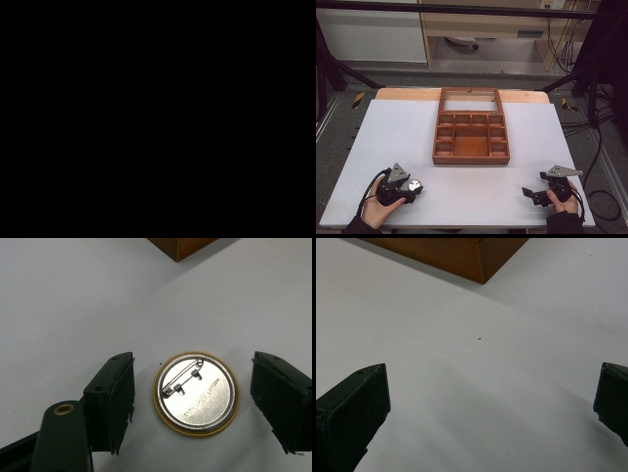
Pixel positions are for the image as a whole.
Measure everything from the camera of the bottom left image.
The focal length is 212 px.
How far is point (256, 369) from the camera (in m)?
0.09
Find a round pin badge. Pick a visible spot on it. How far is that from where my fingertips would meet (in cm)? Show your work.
Where the fingertips would meet: pixel (188, 369), depth ~ 11.4 cm
Round pin badge: pixel (196, 394), depth ~ 11.0 cm
Forward = object depth - fingertip depth = 11.0 - 11.4 = -0.4 cm
Right of the fingertips ~ 0.4 cm
Down from the fingertips ~ 1.3 cm
Distance = sqrt(forward**2 + right**2 + down**2) = sqrt((-0.4)**2 + 0.4**2 + 1.3**2) = 1.4 cm
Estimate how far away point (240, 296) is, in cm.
14.2
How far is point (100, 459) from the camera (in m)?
0.10
